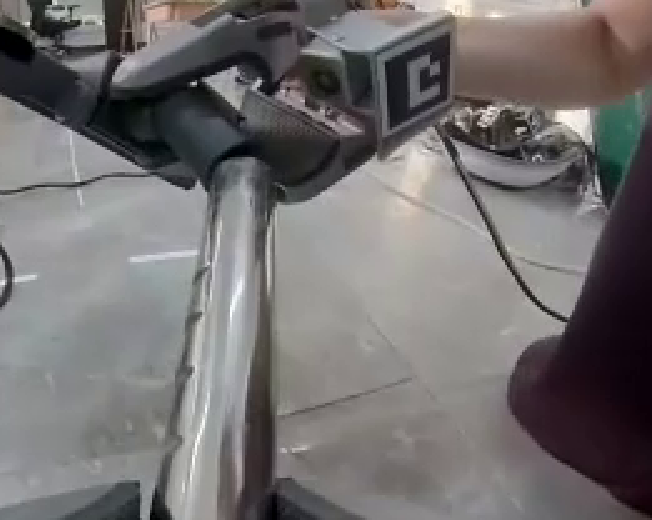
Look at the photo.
Which has the larger depth value, pixel <311, 243> or pixel <211, 41>?
Answer: Pixel <311, 243>
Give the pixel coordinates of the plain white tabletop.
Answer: I don't see any plain white tabletop in this image.
Find the wand and give the pixel.
Answer: <221, 408>
